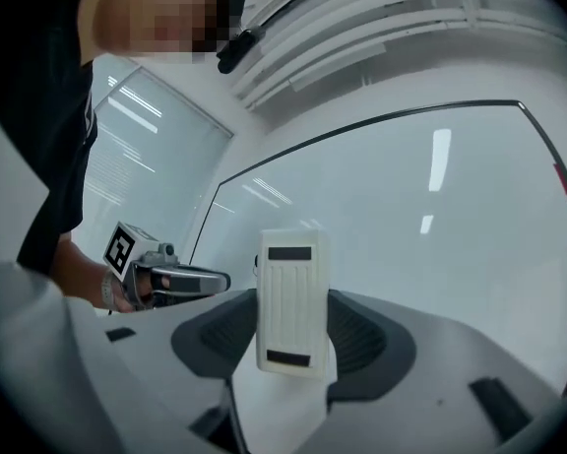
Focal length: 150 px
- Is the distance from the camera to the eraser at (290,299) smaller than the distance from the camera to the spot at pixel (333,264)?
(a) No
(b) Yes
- b
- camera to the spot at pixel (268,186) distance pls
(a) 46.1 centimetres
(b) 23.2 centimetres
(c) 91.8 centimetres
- a
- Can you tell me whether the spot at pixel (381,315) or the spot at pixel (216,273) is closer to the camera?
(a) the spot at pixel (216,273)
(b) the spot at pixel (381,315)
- b
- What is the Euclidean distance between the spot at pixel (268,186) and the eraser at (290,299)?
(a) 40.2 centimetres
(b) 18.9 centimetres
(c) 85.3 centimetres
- a
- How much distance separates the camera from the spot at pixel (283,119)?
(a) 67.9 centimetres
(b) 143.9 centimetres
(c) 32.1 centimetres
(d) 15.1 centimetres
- b
